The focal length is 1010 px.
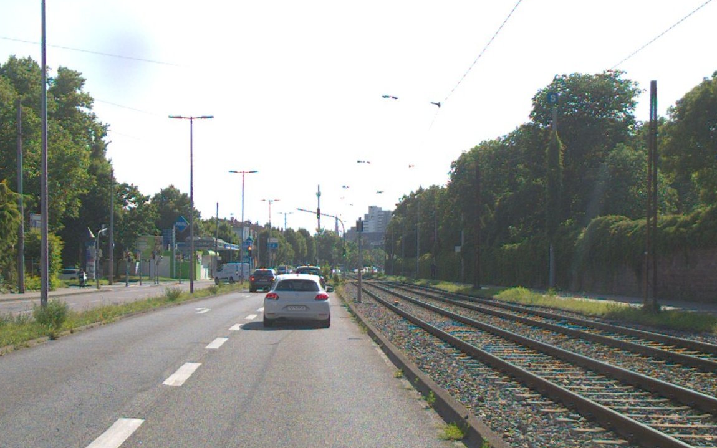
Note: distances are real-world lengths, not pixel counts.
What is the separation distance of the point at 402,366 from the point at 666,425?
6615mm

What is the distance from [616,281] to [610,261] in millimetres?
1418

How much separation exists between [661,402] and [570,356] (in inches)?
208

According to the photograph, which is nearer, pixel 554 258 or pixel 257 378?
pixel 257 378

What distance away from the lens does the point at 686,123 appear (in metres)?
34.2

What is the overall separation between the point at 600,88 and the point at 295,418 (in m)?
61.7

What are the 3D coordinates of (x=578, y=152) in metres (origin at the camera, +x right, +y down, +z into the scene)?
(14.65, -4.48, 68.19)

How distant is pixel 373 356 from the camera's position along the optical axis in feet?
58.0

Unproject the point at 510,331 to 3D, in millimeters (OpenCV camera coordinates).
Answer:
(3664, 2493, 24480)

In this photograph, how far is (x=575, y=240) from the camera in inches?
2193

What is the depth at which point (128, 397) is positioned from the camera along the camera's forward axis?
1155 cm

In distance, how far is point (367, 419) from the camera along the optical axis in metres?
10.5

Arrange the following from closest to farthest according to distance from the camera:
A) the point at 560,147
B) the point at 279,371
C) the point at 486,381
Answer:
the point at 486,381 → the point at 279,371 → the point at 560,147

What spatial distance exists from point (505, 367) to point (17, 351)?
29.1ft

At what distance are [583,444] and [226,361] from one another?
9064 millimetres

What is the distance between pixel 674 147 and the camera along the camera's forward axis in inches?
1413

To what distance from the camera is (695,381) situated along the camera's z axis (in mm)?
13581

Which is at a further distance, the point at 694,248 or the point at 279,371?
the point at 694,248

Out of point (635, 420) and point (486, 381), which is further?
point (486, 381)

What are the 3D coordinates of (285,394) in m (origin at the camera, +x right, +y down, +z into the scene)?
(-0.90, 2.01, 12.31)

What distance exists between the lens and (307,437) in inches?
363

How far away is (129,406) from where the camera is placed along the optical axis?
10.9 metres

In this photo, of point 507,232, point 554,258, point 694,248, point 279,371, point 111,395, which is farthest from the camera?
point 507,232
